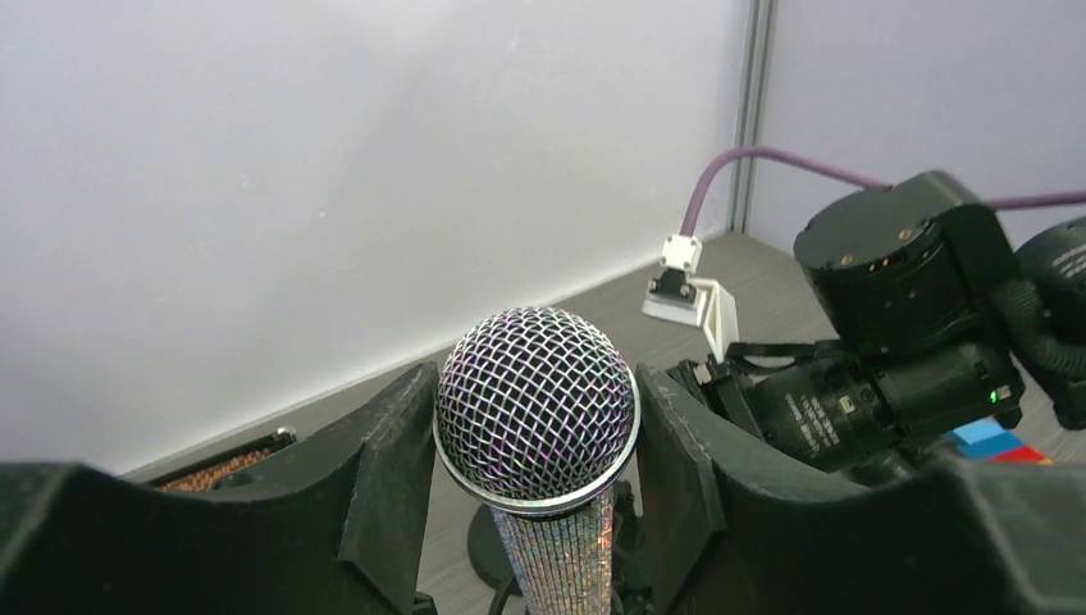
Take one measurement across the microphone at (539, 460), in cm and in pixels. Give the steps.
Actual span ≈ 4.2 cm
Edges: (437, 444), (619, 473)
Span in pixels = √((619 - 437)² + (473 - 444)²) = 184 px
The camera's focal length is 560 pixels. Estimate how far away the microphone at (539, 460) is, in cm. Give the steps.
Distance from the camera = focal length × actual span / span in pixels = 560 × 4.2 / 184 = 12.8 cm
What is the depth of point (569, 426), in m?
0.117
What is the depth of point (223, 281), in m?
0.629
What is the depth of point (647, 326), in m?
0.793
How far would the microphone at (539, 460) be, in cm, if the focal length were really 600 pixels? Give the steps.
Distance from the camera = focal length × actual span / span in pixels = 600 × 4.2 / 184 = 13.7 cm
